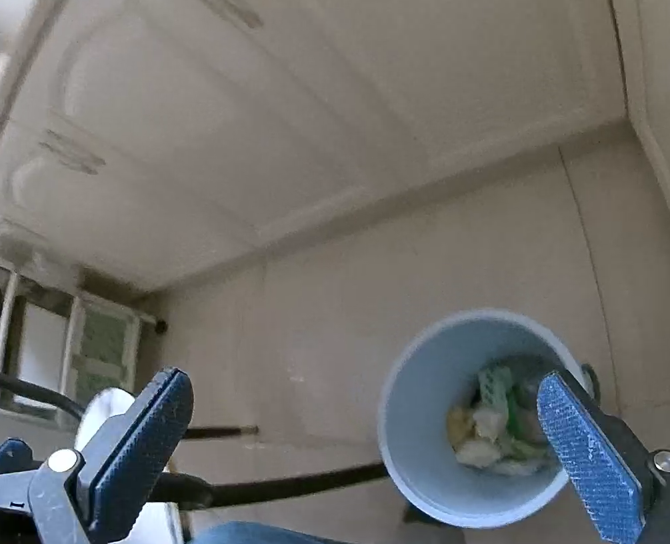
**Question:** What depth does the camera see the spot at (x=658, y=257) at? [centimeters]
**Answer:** About 52.5 cm.

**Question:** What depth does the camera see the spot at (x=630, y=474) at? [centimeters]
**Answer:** About 5.9 cm.

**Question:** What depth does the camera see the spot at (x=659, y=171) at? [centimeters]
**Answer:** About 48.2 cm.

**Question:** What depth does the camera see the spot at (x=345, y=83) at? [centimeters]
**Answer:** About 51.7 cm.

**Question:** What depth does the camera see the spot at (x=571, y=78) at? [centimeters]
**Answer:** About 48.1 cm.

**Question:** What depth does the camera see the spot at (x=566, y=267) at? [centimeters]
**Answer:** About 62.7 cm.

